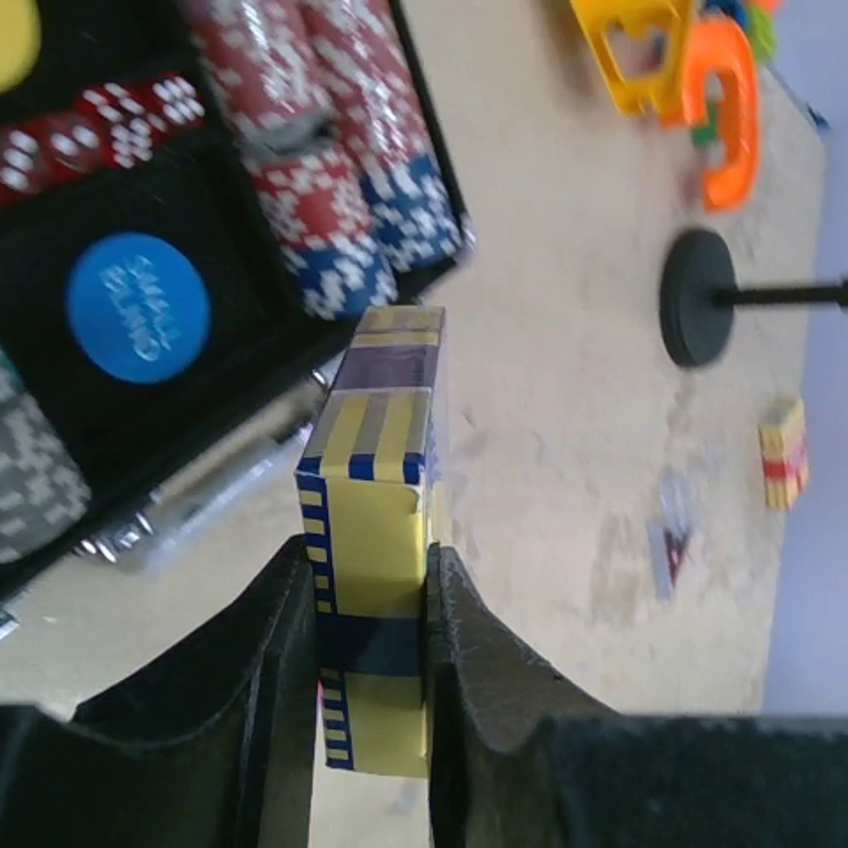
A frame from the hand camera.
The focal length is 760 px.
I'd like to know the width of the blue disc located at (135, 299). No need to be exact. 0.05 m.
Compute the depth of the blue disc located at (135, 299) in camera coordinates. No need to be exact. 0.26 m.
